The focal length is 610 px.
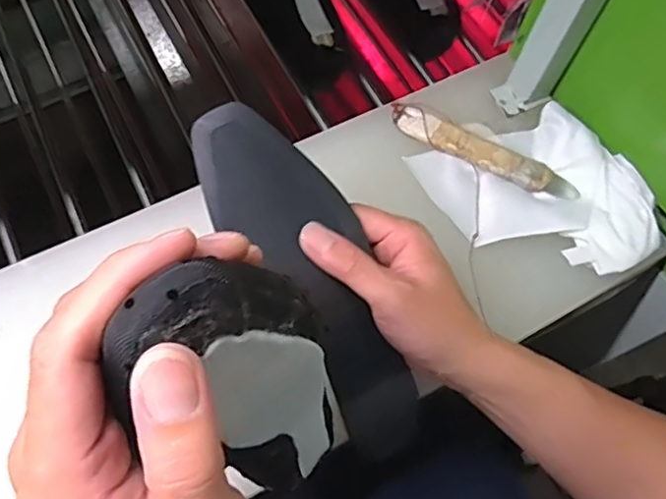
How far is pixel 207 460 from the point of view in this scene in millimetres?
175

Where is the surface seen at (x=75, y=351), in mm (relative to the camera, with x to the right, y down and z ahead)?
(-77, 30, 183)

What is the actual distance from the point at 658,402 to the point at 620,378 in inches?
27.11

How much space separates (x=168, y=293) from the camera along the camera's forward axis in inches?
7.21

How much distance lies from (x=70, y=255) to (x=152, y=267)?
34.8 cm

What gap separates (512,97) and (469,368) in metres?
0.288

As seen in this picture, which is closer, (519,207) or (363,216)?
(363,216)

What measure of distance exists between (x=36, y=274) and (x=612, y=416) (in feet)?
1.411

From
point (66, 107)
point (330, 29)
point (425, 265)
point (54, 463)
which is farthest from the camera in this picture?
point (66, 107)

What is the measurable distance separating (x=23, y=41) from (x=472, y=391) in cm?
82.2

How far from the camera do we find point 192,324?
188mm

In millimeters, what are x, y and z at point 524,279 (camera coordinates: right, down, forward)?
(153, 23, 499)

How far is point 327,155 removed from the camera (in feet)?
1.804

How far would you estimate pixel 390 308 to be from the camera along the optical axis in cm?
37.9

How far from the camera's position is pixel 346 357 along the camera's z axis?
0.416m

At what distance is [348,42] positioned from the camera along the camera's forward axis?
0.620m

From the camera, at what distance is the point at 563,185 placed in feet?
1.730

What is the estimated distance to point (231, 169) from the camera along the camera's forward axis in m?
0.374

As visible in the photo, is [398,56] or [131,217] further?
[398,56]

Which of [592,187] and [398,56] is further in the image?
[398,56]

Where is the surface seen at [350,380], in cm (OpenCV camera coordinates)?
(1.1, 8.8, 42.2)

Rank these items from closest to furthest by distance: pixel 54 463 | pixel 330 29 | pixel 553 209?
pixel 54 463, pixel 553 209, pixel 330 29

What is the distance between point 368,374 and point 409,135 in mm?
225
